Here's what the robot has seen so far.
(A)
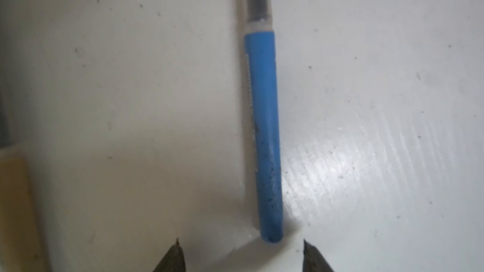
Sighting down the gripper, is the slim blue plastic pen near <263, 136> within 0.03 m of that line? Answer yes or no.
No.

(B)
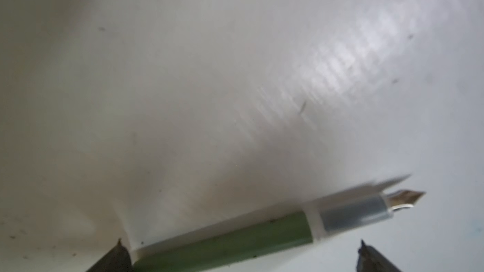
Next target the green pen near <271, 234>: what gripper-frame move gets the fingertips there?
0.012 m to the right; 0.007 m up; 0.006 m forward.

